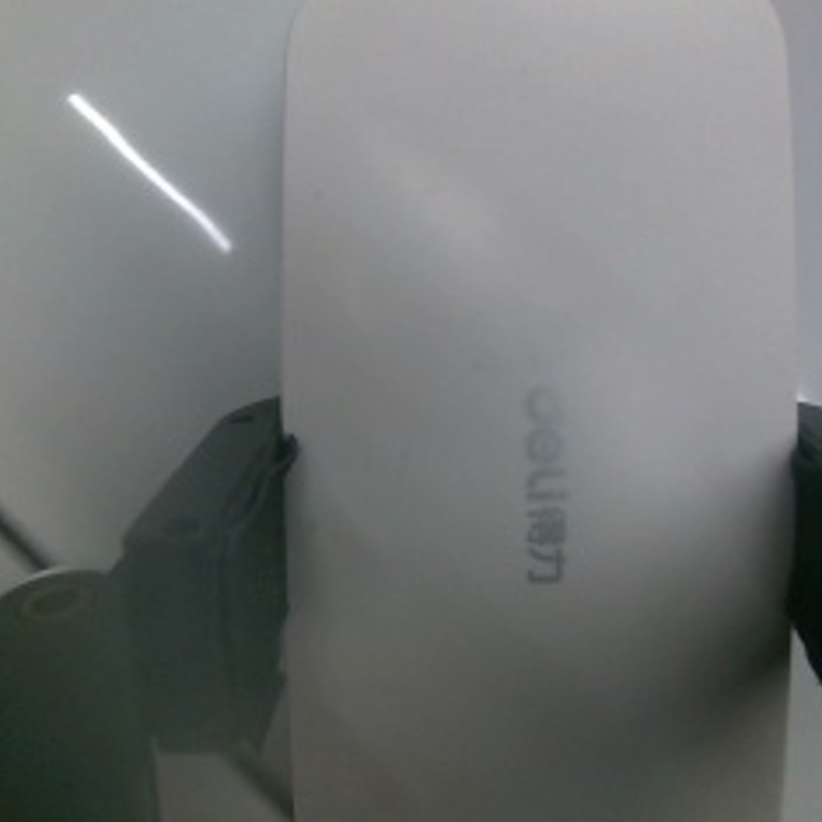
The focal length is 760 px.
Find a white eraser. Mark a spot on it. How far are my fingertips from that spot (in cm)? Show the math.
Where the fingertips would meet: at (520, 460), depth: about 11.2 cm
White eraser: at (540, 313), depth: about 8.7 cm
Forward = object depth - fingertip depth = 8.7 - 11.2 = -2.5 cm
Right of the fingertips: about 0.0 cm
Down from the fingertips: about -1.9 cm
Total distance = sqrt(forward^2 + right^2 + down^2) = sqrt((-2.5)^2 + 0.0^2 + (-1.9)^2) = 3.1 cm
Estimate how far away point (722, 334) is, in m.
0.088
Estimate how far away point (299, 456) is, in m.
0.088
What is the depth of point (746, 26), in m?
0.089
